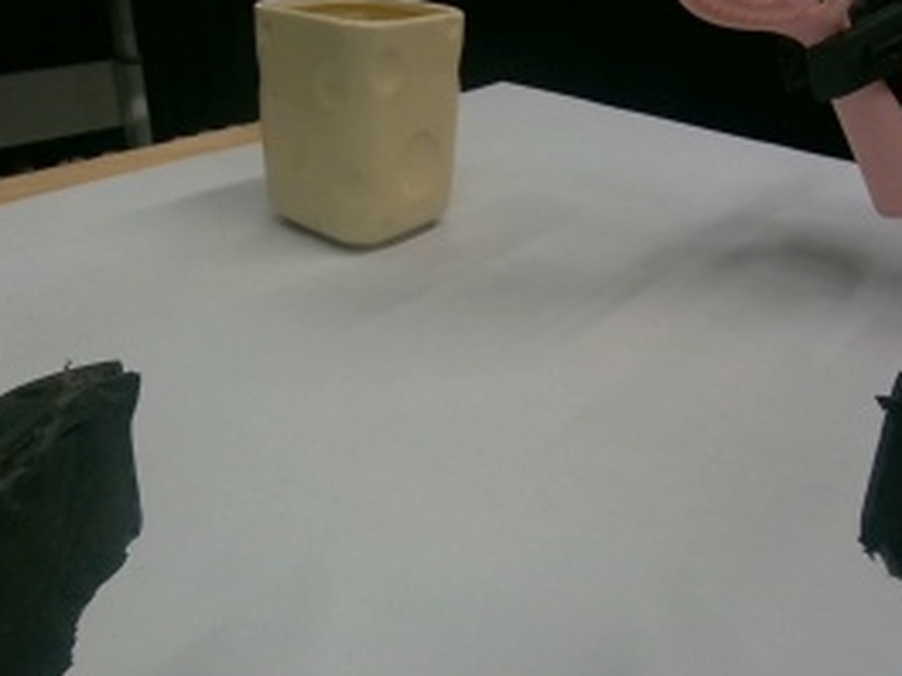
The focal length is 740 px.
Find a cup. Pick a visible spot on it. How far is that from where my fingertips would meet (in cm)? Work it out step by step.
Where the fingertips would meet: at (493, 415), depth ≈ 11.4 cm
Cup: at (357, 49), depth ≈ 32.4 cm
Ahead = object depth - fingertip depth = 32.4 - 11.4 = 21.0 cm
Right of the fingertips ≈ -4.2 cm
Down from the fingertips ≈ -14.6 cm
Total distance = √(ahead² + right² + down²) = √(21.0² + (-4.2)² + (-14.6)²) = 25.9 cm
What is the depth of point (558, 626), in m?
0.197
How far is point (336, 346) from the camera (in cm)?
30.7
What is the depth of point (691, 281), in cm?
37.8
